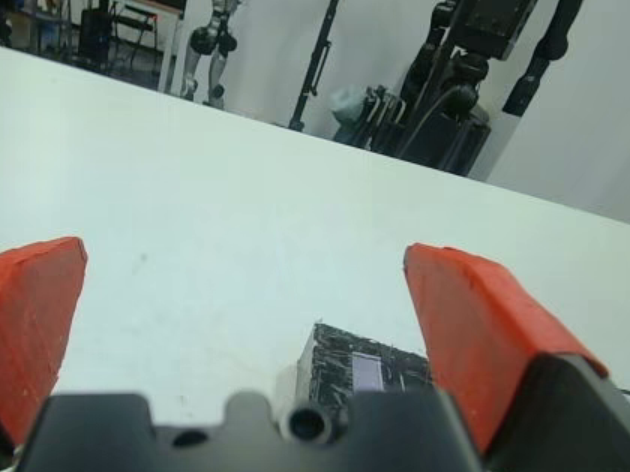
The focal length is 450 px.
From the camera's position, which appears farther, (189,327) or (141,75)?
(141,75)

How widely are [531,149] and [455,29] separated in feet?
4.08

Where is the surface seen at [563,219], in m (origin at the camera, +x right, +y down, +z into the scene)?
(0.353, -0.020, 0.714)

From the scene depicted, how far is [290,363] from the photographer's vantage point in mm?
216

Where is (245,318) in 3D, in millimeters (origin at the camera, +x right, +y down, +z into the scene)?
(-37, 44, 238)

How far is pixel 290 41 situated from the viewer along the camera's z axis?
2863 millimetres

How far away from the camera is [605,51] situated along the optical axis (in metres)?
2.81

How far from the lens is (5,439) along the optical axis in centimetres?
7.3

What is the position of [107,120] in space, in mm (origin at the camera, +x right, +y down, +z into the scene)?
(-226, -127, 485)

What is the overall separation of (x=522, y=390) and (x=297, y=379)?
0.438ft

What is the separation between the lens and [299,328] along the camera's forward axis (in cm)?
24.7

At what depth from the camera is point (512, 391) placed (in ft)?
0.27

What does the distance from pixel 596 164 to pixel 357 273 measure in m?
3.14

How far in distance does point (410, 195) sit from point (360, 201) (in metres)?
0.10

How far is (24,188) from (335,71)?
2.83 meters

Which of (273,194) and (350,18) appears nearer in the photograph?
(273,194)

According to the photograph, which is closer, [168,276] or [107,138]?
[168,276]

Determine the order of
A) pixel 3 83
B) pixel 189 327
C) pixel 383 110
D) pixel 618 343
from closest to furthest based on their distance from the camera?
pixel 189 327
pixel 618 343
pixel 3 83
pixel 383 110

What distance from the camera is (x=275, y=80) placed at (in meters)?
2.92

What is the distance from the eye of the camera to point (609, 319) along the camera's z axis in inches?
15.98

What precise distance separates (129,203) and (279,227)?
0.392 ft

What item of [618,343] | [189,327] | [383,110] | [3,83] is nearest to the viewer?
[189,327]

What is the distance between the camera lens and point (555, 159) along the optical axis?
9.776 ft
